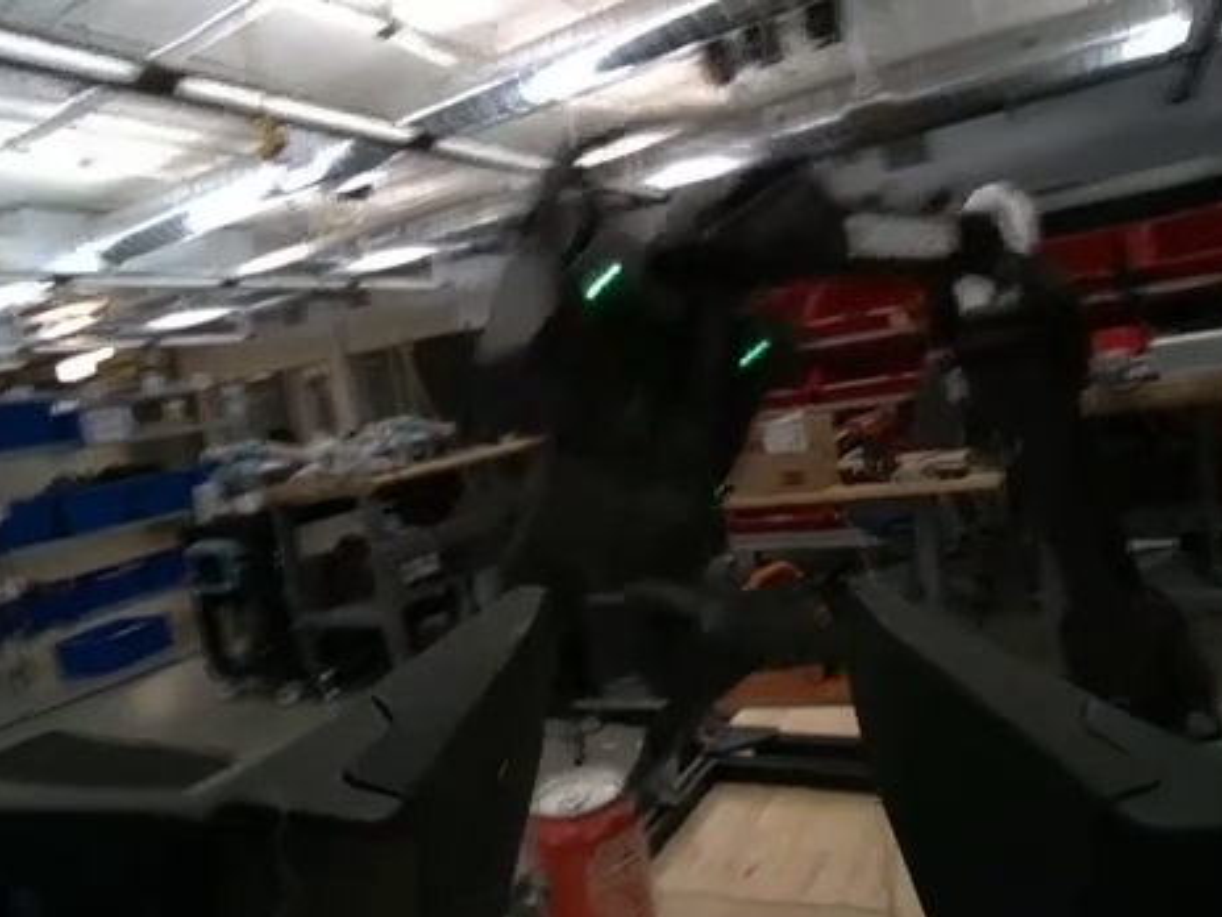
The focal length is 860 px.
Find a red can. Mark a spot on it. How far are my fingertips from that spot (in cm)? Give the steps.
Where the fingertips would meet: pixel (708, 631), depth: about 11.0 cm
Red can: pixel (585, 828), depth: about 44.8 cm
Forward = object depth - fingertip depth = 44.8 - 11.0 = 33.8 cm
Right of the fingertips: about -3.3 cm
Down from the fingertips: about 16.3 cm
Distance = sqrt(forward^2 + right^2 + down^2) = sqrt(33.8^2 + (-3.3)^2 + 16.3^2) = 37.7 cm
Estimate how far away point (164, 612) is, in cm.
469.8
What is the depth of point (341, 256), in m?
5.38
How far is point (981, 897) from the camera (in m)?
0.08
